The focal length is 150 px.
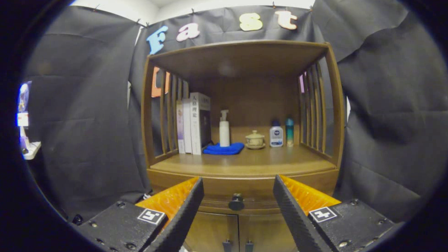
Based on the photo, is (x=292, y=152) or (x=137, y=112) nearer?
(x=292, y=152)

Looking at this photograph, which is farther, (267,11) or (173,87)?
(267,11)

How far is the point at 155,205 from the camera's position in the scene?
0.276ft

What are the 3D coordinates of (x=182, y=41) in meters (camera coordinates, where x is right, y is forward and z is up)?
(-0.378, 1.027, 0.810)

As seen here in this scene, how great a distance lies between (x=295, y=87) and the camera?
601mm

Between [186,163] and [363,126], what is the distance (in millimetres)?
989

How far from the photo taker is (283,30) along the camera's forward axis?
0.849m

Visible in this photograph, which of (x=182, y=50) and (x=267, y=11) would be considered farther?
(x=267, y=11)

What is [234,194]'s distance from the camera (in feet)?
1.065

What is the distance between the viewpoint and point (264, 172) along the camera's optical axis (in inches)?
13.65

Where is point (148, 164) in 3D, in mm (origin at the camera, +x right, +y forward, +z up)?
(-225, 381, -131)

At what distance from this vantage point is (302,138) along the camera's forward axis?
585 millimetres

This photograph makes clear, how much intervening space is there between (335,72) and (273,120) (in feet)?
1.225

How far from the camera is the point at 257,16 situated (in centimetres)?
89.0

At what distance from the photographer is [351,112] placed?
704 millimetres

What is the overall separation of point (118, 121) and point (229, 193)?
1085 millimetres

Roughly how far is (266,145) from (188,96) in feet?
1.449
